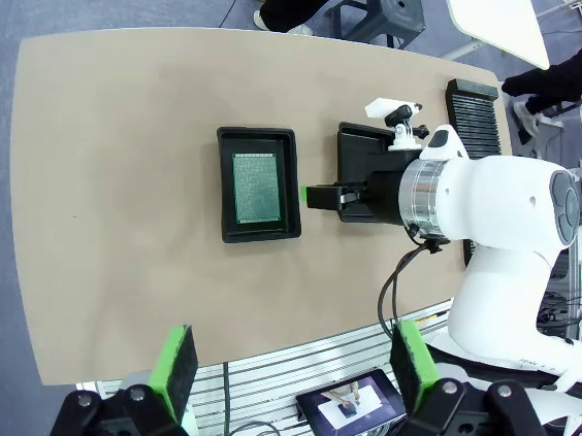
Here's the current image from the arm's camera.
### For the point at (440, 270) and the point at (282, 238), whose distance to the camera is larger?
The point at (440, 270)

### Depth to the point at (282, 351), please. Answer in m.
0.799 meters

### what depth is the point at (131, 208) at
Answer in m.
0.557 meters

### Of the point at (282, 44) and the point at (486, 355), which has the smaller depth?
The point at (486, 355)

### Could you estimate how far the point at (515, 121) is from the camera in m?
2.424 meters

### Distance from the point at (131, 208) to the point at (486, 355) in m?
0.533 meters

